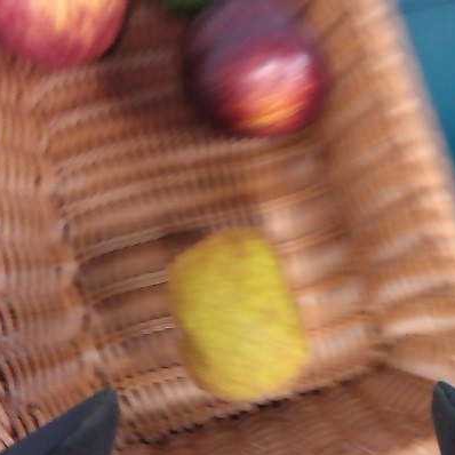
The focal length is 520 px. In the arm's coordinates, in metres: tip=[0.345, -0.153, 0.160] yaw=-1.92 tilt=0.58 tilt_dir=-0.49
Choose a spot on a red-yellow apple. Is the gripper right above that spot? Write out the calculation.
Red-yellow apple: pixel (54, 33)
Where the gripper would land: (261, 394)
Offset right in the image ≈ -0.085 m
Offset up in the image ≈ 0.143 m
Image right, in the arm's axes = (cos(yaw), sin(yaw)) = (cos(-1.92), sin(-1.92)) = (-0.342, -0.940)
Image up, in the arm's axes = (-sin(yaw), cos(yaw)) = (0.940, -0.342)
Move = offset right × image right + offset up × image up = -0.085 × (-0.342, -0.940) + 0.143 × (0.940, -0.342) = (0.163, 0.031) m
New position = tip + move = (0.345, -0.153) + (0.163, 0.031) = (0.508, -0.122) m
Length of the move = √(0.163² + 0.031²) = 0.166 m
Lined up (within 0.02 m)? 0.166 ≥ 0.02, so no
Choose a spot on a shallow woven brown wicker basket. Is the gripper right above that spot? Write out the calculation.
Shallow woven brown wicker basket: pixel (66, 182)
Where the gripper would land: (261, 394)
Offset right in the image ≈ -0.090 m
Offset up in the image ≈ 0.099 m
Image right, in the arm's axes = (cos(yaw), sin(yaw)) = (cos(-1.92), sin(-1.92)) = (-0.342, -0.940)
Image up, in the arm's axes = (-sin(yaw), cos(yaw)) = (0.940, -0.342)
Move = offset right × image right + offset up × image up = -0.090 × (-0.342, -0.940) + 0.099 × (0.940, -0.342) = (0.124, 0.051) m
New position = tip + move = (0.345, -0.153) + (0.124, 0.051) = (0.469, -0.102) m
Length of the move = √(0.124² + 0.051²) = 0.134 m
Lined up (within 0.02 m)? 0.134 ≥ 0.02, so no
